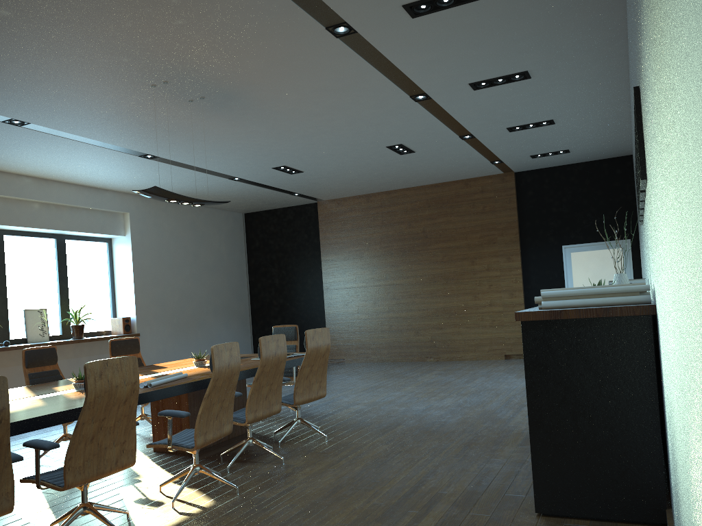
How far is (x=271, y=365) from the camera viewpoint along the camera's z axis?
5291 mm

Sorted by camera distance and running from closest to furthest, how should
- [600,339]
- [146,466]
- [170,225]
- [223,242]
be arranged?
1. [600,339]
2. [146,466]
3. [170,225]
4. [223,242]

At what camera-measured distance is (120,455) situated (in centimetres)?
388

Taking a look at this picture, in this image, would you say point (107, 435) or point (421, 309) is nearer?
point (107, 435)

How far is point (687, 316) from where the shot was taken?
1.15 meters

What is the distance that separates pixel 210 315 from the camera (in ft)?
44.2

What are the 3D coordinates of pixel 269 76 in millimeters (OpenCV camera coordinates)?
(-826, -2186, 6178)

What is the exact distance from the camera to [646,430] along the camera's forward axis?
11.1 feet

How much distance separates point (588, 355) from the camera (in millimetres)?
3506

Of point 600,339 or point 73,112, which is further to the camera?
point 73,112

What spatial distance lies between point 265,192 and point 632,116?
7.23m

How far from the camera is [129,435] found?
392cm

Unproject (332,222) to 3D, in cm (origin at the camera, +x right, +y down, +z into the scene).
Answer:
(-41, -156, 1373)

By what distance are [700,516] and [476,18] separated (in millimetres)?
4873

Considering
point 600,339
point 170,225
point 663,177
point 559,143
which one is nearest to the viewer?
point 663,177

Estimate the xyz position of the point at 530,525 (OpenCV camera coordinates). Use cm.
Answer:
(104, 136, 351)

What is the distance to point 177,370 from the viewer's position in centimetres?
619

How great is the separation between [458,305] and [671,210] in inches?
442

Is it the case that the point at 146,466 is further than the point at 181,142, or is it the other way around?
the point at 181,142

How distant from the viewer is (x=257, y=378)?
5149 millimetres

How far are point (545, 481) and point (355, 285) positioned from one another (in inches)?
395

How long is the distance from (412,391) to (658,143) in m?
7.38

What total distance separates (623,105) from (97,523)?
7.78 metres
